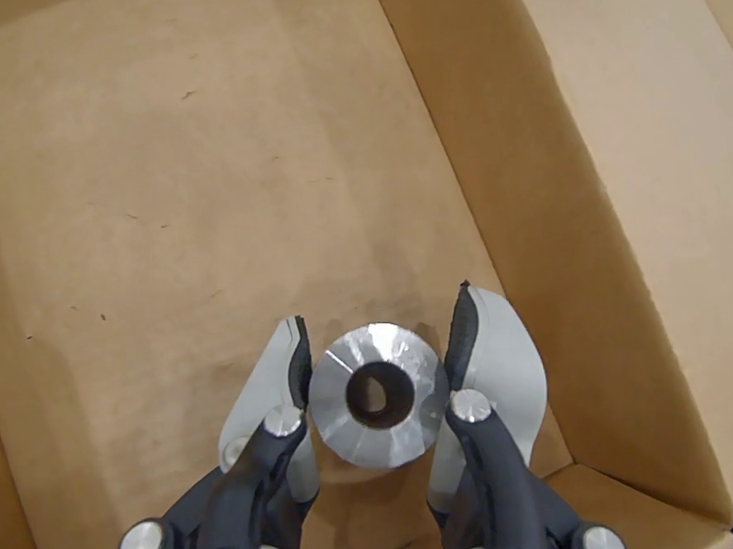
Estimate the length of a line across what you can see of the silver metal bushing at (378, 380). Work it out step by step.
Physical span ≈ 3.9 cm
Edge pixels: (365, 468), (388, 322)
Span in pixels = √((388 - 365)² + (468 - 322)²) = 148 px
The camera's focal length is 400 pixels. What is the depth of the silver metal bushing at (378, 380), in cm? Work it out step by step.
Depth = focal length × physical span / span in pixels = 400 × 3.9 / 148 = 10.5 cm
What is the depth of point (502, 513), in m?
0.068
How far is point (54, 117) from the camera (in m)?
0.157
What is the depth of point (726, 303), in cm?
11.2
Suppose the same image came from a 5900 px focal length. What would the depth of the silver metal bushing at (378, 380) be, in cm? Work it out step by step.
Depth = focal length × physical span / span in pixels = 5900 × 3.9 / 148 = 155.5 cm
